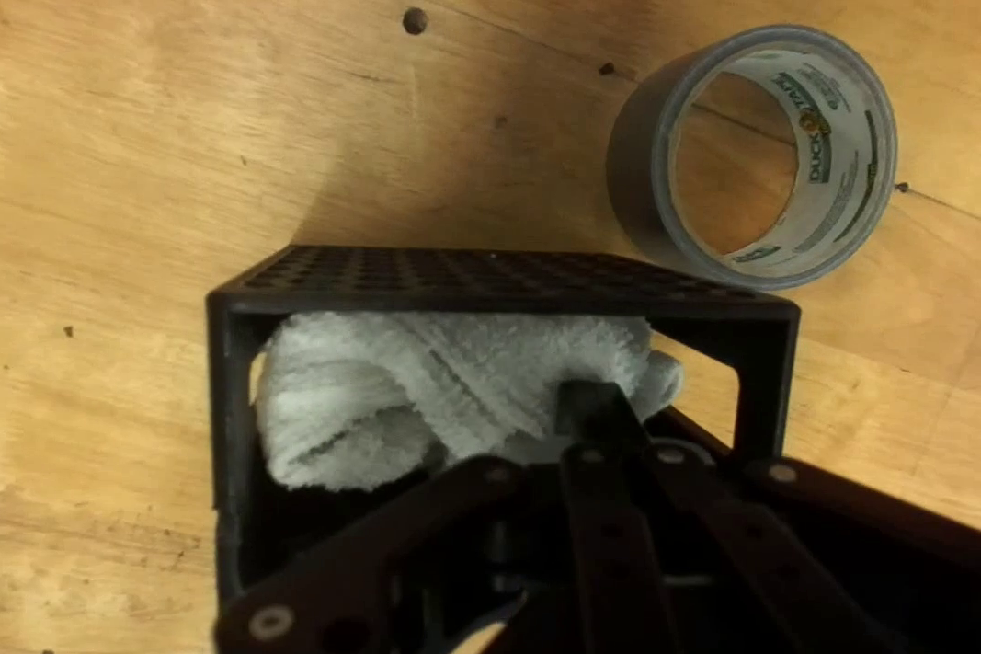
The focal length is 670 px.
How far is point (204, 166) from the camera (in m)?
0.26
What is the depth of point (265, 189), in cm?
26.1
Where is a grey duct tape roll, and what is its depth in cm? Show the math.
Location: (792, 58)
Edges: (708, 47), (803, 283)
Apparent size = sqrt((803 - 708)^2 + (283 - 47)^2) = 254 px
Real size: about 9.1 cm
Distance from the camera = focal length * real size / apparent size = 670 * 9.1 / 254 = 24.0 cm
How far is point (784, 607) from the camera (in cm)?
8.2
